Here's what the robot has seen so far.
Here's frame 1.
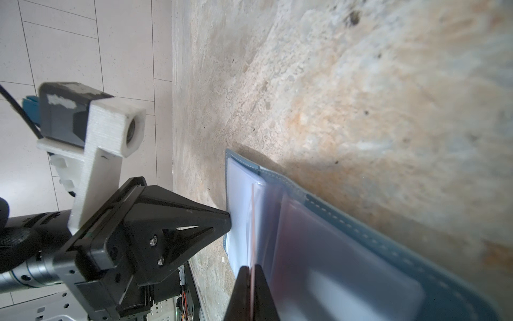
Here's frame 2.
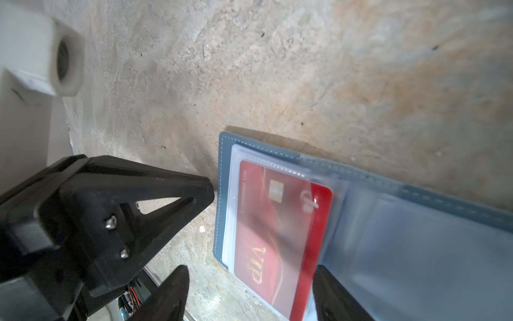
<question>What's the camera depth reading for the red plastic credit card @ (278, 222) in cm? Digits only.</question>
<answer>10.3</answer>
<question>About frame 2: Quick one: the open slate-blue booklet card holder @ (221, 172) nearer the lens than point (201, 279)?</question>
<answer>Yes.</answer>
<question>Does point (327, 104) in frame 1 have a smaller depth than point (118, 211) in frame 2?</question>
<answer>Yes.</answer>
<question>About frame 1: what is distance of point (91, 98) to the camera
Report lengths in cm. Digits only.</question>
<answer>10.7</answer>
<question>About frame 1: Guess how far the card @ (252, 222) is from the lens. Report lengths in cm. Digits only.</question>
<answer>12.8</answer>
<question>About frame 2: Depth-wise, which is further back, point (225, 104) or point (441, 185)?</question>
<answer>point (225, 104)</answer>
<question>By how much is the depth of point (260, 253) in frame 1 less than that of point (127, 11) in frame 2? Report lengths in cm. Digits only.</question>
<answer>4.4</answer>
